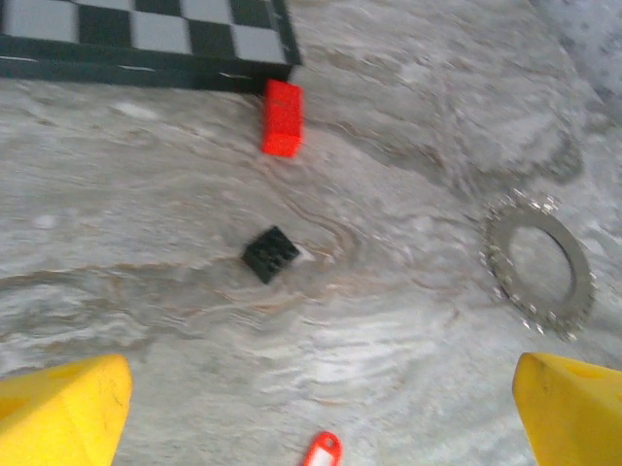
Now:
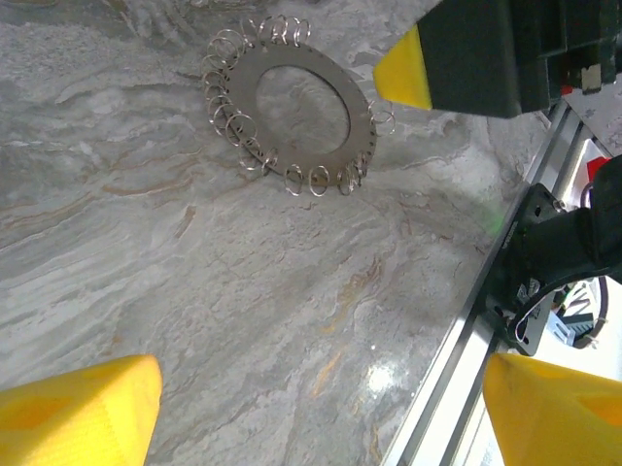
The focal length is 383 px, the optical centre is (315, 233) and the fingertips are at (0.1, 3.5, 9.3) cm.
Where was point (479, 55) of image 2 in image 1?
out of view
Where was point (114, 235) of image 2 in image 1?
[412, 311]
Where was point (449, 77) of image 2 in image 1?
out of view
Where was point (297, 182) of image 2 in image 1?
[528, 316]
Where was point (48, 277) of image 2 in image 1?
[375, 324]
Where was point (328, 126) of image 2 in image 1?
[556, 281]
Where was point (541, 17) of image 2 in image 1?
out of view
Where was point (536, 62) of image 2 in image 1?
out of view
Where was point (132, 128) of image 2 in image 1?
[433, 245]
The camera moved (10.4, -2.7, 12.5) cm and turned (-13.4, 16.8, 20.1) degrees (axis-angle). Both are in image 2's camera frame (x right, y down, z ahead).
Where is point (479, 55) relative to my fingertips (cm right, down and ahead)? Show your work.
Match in image 1: out of view, so can't triangulate
Estimated depth ~ 15.0 cm
Right of the camera ~ 6.5 cm
Down from the camera ~ -7.1 cm
Offset = (right, down, depth) - fingertips = (6.5, -7.1, 15.0) - (0.1, 3.5, 9.3) = (6.4, -10.6, 5.7) cm
Between the fingers? no
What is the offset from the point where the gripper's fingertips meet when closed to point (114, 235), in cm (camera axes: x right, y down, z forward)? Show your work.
Match in image 1: (412, 311)
Lens distortion: small
With the camera's turn undone = (412, 311) rotated by (13.4, -16.8, -20.1) degrees = (303, 203)
Parallax in x = 303 - 114 = 189 px
Pixels from centre = 303 - 315 = -12 px
Depth = (focal length * move right - pixels from centre * move ahead) / parallax = (383 * 10.4 - (-12) * 12.5) / 189 = (3983.2 - (-150)) / 189 = 4133.2 / 189 = 21.9 cm
Right of the camera = (x - centre x) * depth / focal length = (114 - 315) * 21.9 / 383 = -11.5 cm
Down from the camera = (y - centre y) * depth / focal length = (235 - 233) * 21.9 / 383 = 0.1 cm
Offset = (right, down, depth) - fingertips = (-11.5, 0.1, 21.9) - (0.1, 3.5, 9.3) = (-11.6, -3.4, 12.6) cm
Between the fingers? no
